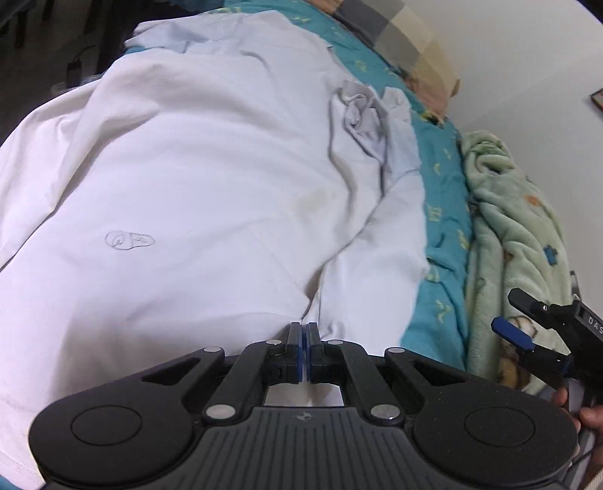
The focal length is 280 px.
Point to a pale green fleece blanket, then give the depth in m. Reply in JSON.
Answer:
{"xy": [516, 225], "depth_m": 0.460}

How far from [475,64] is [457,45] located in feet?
0.44

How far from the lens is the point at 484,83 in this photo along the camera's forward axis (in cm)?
93.9

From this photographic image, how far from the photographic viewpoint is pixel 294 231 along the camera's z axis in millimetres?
210

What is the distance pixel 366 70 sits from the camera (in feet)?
1.70

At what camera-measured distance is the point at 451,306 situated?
354mm

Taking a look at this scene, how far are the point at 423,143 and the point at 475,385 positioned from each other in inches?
25.95

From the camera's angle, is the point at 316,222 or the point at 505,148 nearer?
the point at 316,222

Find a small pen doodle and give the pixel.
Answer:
(130, 240)

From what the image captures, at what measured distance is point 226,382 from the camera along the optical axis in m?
0.07

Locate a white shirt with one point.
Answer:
(196, 181)

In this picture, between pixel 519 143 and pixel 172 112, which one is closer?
pixel 172 112

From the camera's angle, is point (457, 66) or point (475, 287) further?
point (457, 66)

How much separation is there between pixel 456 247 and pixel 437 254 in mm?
183

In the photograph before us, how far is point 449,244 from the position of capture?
47.5 centimetres

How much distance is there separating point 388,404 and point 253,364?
44 mm

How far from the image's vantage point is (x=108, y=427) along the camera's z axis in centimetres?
4.5

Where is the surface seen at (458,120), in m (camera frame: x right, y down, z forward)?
(0.797, -0.747, 1.161)

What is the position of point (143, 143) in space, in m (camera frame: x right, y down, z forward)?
(-0.109, -0.083, 0.157)

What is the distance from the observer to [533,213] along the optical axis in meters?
0.48
